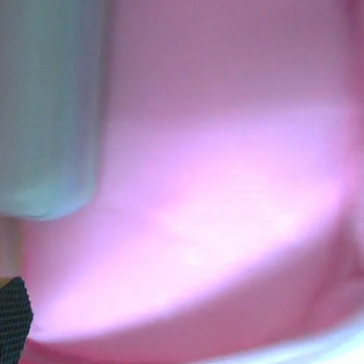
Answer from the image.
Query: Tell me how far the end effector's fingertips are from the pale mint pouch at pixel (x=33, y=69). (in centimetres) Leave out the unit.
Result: 14.2
